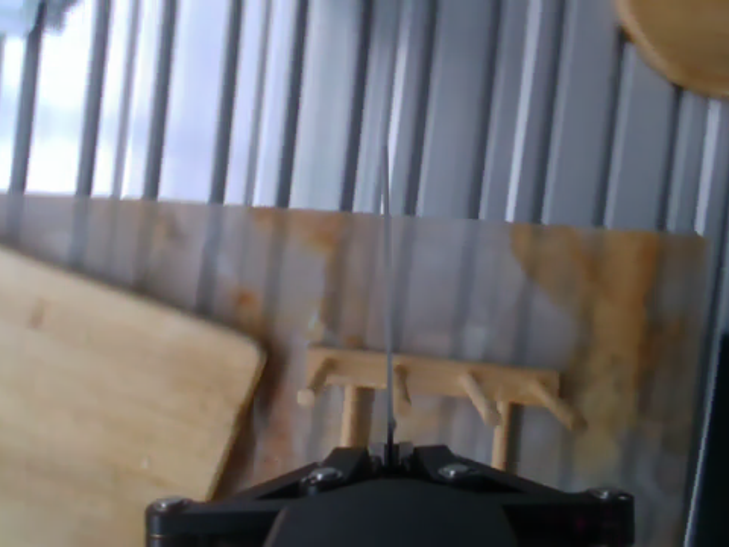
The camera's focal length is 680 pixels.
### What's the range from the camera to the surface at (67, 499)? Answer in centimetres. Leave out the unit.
42.2

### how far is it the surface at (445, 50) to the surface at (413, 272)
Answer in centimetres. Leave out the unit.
14.0

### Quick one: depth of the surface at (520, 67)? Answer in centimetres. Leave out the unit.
42.5

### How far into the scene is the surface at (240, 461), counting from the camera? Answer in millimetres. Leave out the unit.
435

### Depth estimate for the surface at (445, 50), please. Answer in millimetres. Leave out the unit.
426

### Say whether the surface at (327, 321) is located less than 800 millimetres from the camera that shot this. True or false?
true

